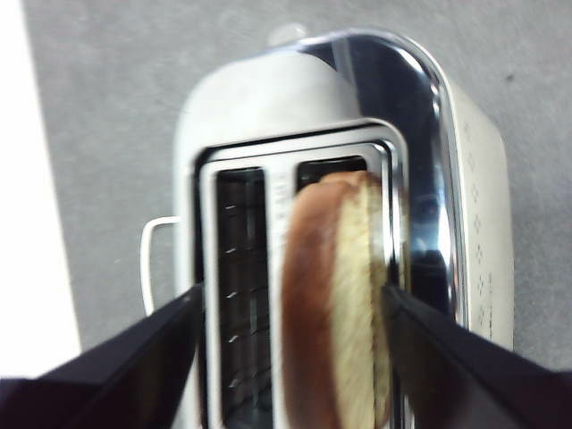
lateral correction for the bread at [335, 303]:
right
